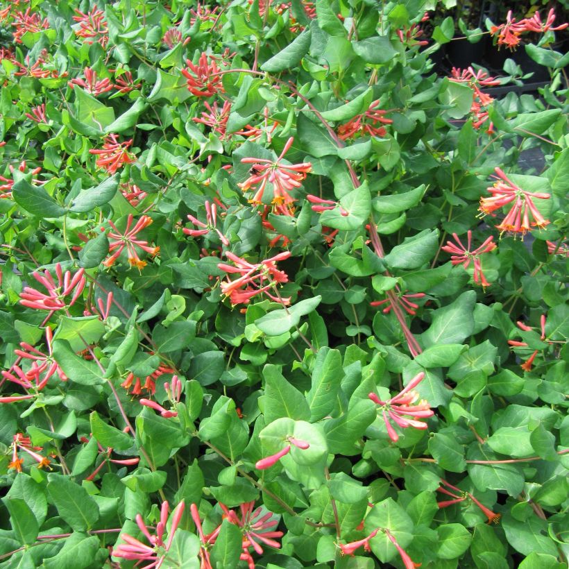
Any idea how far the scarlet trumpet flower at (275, 179) is from the green leaf at (325, 383)?
A) 25.9 centimeters B) 38.7 centimeters C) 17.3 centimeters
A)
How long is the green leaf at (325, 383) at its longest point?
A) 6.2 centimeters B) 20.8 centimeters C) 3.4 centimeters D) 11.3 centimeters
A)
For this image, determine the depth of the scarlet trumpet flower at (275, 179).
A) 191.9 centimeters B) 94.3 centimeters
B)
distance camera the green leaf at (325, 383)
A) 42.8 centimeters B) 77.8 centimeters
B)
I need the width of the scarlet trumpet flower at (275, 179).
A) 14.4 centimeters B) 7.6 centimeters
B)
